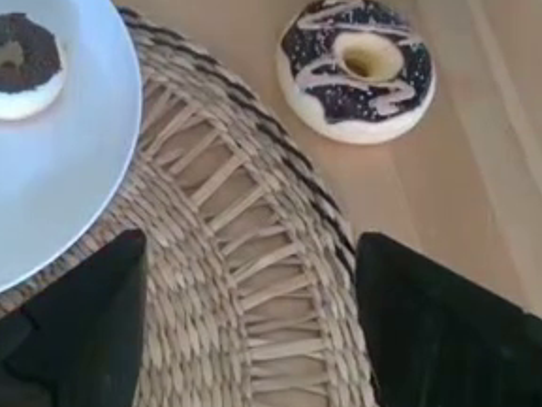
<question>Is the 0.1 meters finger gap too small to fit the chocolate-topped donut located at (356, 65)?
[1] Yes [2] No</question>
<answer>2</answer>
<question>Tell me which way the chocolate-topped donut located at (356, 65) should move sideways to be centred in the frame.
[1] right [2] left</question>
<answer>2</answer>
